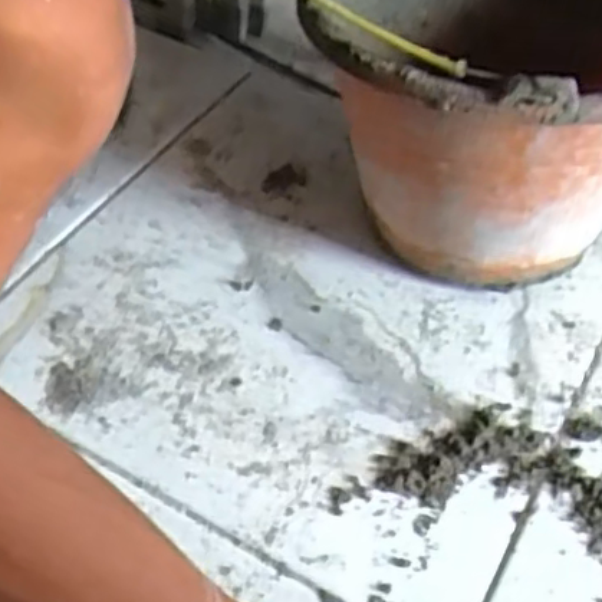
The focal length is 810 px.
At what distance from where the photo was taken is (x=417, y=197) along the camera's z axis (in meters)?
0.543

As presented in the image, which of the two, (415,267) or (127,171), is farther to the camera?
(127,171)

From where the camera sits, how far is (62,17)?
24.2 centimetres

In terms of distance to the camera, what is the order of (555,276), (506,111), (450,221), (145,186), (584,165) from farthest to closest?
1. (145,186)
2. (555,276)
3. (450,221)
4. (584,165)
5. (506,111)

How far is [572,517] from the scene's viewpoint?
49.6 cm

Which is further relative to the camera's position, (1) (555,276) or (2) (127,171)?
(2) (127,171)

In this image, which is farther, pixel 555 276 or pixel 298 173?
pixel 298 173

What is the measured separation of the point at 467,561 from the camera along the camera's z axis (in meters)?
0.484

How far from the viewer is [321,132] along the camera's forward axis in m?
0.717

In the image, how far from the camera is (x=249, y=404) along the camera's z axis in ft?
1.817

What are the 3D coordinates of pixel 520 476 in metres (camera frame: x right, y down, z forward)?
(0.142, 0.113, 0.515)

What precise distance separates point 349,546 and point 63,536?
25.1cm

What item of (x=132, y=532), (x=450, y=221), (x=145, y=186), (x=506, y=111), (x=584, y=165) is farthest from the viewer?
(x=145, y=186)

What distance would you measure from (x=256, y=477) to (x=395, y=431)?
0.318ft

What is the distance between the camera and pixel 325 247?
0.643 meters

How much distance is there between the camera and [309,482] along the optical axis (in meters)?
0.518

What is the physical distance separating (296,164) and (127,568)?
448 mm

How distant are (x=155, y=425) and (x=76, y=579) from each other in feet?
0.868

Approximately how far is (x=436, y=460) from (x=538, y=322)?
14.4 cm

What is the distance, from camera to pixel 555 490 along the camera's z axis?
50.7cm

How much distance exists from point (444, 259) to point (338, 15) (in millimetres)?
197

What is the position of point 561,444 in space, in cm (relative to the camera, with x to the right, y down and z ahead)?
(17.3, 9.5, 52.7)

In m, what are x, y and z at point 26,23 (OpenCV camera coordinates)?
(-0.079, -0.080, 0.238)
